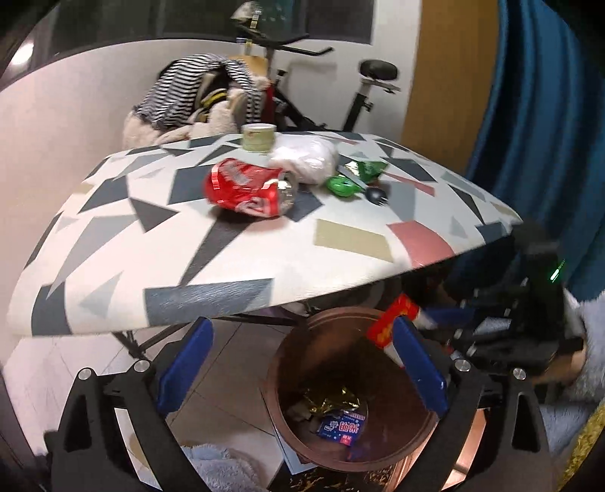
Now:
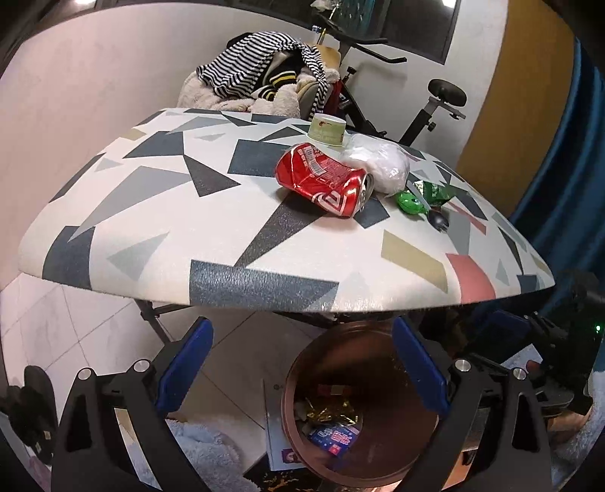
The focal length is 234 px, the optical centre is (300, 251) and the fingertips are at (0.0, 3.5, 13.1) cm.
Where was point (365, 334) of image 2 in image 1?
[338, 321]
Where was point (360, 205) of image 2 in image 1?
[288, 202]
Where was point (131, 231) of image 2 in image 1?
[93, 278]
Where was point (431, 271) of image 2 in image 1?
[371, 246]
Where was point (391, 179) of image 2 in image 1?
[315, 169]
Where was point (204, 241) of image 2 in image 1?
[151, 271]
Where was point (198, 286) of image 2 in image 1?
[152, 309]
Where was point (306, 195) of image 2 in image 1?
[230, 207]
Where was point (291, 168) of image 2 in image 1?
[214, 186]
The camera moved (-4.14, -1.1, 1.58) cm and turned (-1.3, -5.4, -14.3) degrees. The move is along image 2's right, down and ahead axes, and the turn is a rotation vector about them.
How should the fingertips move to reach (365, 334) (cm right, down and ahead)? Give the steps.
Same point in image 1: (338, 321)
Lens distortion: too large to triangulate
Estimated depth ≈ 35.3 cm
Right of the camera ≈ 10.5 cm
Down from the camera ≈ 13.4 cm
From the fingertips = (right, down, depth) - fingertips = (10.5, 13.4, 35.3) - (0.0, 3.5, 13.1) = (10.5, 9.9, 22.2) cm
Between the fingers? no
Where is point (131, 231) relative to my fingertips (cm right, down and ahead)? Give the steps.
Same point in image 1: (93, 278)
Lens distortion: too large to triangulate
Estimated depth ≈ 17.9 cm
Right of the camera ≈ -16.1 cm
Down from the camera ≈ -1.9 cm
From the fingertips = (right, down, depth) - fingertips = (-16.1, -1.9, 17.9) - (0.0, 3.5, 13.1) = (-16.1, -5.4, 4.8) cm
Between the fingers? no
